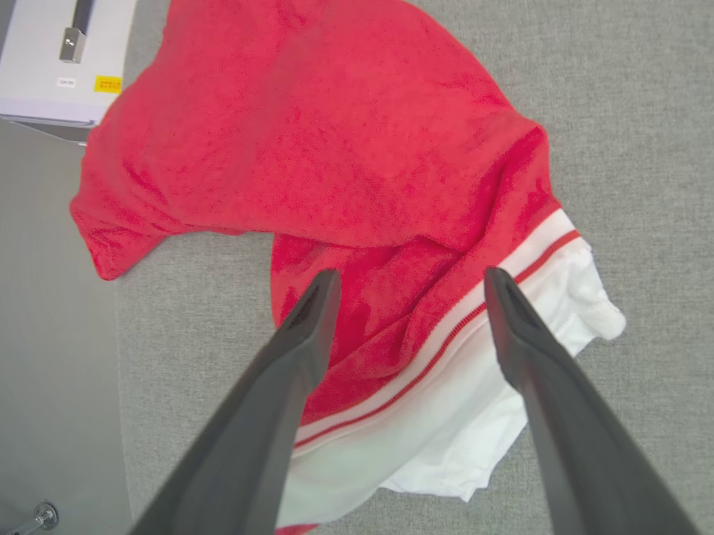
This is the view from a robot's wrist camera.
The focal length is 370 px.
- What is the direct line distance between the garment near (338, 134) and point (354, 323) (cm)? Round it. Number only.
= 7
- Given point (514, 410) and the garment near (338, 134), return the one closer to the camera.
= garment near (338, 134)
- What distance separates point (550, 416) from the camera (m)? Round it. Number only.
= 0.06
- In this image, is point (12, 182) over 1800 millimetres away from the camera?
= Nope
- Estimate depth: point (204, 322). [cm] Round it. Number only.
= 21
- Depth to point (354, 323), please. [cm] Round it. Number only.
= 15
